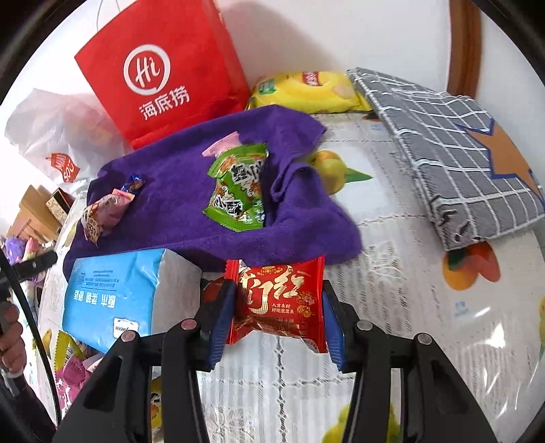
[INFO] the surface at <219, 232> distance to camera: 0.196 metres
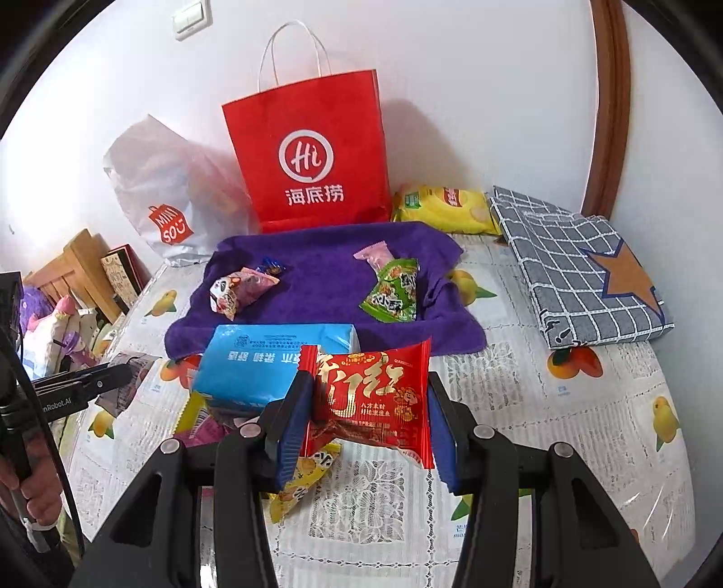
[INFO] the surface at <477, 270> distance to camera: 0.372 metres
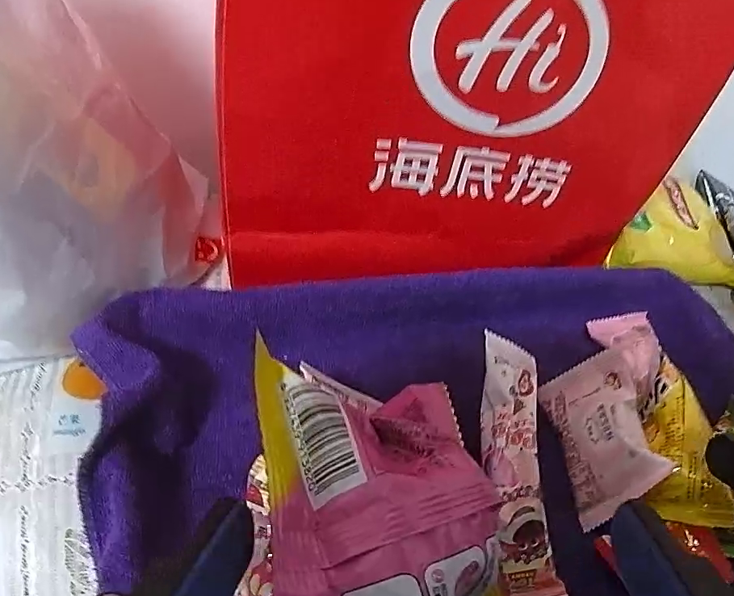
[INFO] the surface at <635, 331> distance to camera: 0.262 metres
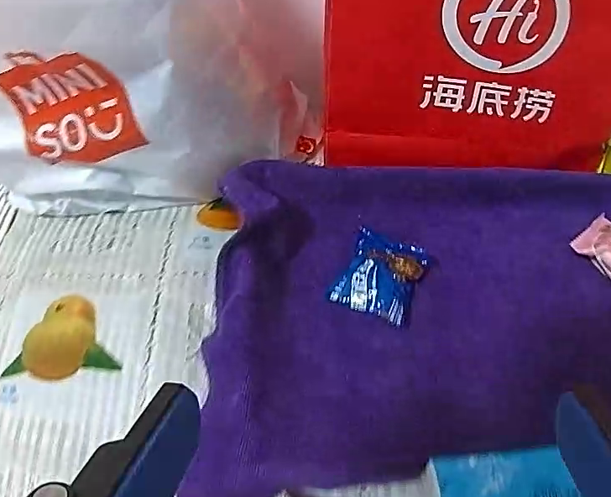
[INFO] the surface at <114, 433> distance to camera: 0.271 metres
